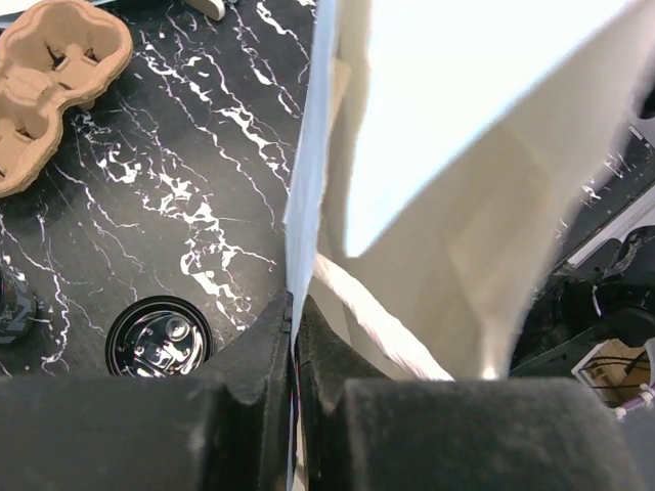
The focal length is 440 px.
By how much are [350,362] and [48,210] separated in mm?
422

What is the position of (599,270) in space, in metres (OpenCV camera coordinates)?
(0.291, 0.027, 0.488)

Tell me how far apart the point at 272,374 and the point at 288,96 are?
454 millimetres

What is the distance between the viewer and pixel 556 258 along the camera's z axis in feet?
1.644

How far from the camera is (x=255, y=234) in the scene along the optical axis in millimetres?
438

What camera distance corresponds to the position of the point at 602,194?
536 mm

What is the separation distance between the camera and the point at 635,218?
0.535 metres

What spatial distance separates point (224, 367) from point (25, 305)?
1.122 ft

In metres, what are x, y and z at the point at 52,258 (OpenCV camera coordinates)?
(-0.255, 0.012, 0.393)

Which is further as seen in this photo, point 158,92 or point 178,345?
point 158,92

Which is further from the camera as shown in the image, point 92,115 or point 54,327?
point 92,115

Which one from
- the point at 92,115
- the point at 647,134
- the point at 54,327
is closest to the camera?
the point at 54,327

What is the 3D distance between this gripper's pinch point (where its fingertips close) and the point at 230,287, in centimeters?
28.2

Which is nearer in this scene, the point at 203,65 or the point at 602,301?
the point at 602,301

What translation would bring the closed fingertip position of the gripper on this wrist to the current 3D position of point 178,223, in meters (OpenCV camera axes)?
(-0.135, -0.041, 0.277)

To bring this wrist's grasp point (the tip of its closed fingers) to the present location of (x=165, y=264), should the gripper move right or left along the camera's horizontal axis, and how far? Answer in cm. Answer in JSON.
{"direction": "left", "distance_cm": 14.3}

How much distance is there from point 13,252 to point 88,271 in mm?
70

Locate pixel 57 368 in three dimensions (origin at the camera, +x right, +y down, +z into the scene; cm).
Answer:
(-23.5, 10.7, 36.7)

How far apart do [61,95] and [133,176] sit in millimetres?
95

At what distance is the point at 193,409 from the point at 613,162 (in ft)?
2.101

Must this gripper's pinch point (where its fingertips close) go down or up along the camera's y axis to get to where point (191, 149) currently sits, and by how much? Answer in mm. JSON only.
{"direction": "up", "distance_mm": 118}

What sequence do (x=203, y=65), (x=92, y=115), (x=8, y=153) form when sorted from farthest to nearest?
(x=203, y=65), (x=92, y=115), (x=8, y=153)

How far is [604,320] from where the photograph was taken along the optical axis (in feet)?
1.289

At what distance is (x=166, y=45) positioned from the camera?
482mm

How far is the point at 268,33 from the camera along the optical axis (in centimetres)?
51.2

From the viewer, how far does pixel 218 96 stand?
0.476m

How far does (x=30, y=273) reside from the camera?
385 mm
